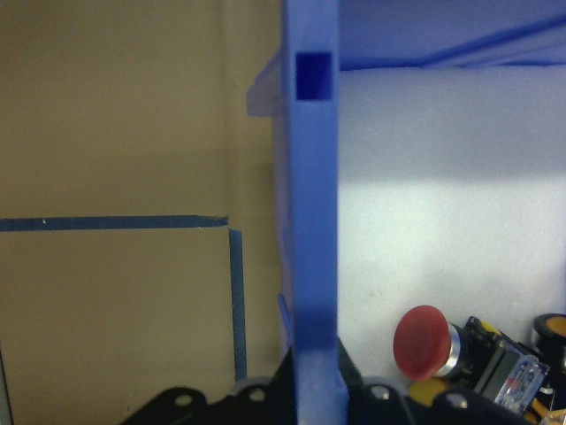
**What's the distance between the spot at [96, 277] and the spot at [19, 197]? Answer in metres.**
0.081 metres

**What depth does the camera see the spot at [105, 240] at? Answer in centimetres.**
31.4 centimetres

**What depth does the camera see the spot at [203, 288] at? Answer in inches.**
12.9 inches

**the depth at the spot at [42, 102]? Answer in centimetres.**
28.9 centimetres

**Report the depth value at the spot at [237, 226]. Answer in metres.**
0.321 metres

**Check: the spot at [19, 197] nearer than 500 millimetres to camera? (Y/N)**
Y

